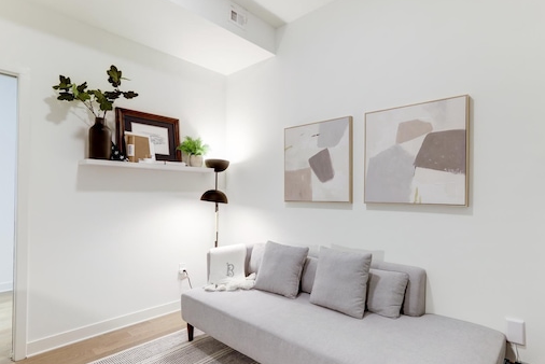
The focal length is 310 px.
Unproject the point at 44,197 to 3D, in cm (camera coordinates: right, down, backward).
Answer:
(-174, 13, -247)

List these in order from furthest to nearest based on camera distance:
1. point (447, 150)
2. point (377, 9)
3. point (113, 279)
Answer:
point (113, 279), point (377, 9), point (447, 150)

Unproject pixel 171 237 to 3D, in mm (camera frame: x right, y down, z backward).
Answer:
(-1032, 580, -3209)

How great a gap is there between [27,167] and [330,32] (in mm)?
2607

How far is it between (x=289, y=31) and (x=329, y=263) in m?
2.21

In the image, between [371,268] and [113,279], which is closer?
[371,268]

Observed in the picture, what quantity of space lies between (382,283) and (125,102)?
2.70 metres

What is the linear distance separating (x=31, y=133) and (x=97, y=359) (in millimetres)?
1757

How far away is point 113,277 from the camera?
2.82m

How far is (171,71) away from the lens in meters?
3.26

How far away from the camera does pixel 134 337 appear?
8.66 ft

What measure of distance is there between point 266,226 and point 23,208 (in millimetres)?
1945

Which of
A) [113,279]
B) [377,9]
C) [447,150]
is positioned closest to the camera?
[447,150]

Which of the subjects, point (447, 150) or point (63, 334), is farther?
point (63, 334)

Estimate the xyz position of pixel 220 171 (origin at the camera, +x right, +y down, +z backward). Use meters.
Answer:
(-0.55, -0.10, -3.35)

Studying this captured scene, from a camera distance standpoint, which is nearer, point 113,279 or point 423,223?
point 423,223

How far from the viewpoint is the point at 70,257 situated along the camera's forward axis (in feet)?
8.48

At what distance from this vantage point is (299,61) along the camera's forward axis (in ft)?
9.55

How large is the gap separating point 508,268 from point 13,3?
150 inches

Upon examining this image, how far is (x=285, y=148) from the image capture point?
9.66 feet

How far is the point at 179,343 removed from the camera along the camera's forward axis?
98.1 inches

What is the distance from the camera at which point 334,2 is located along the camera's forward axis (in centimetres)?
267

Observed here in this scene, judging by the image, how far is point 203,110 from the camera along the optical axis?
137 inches
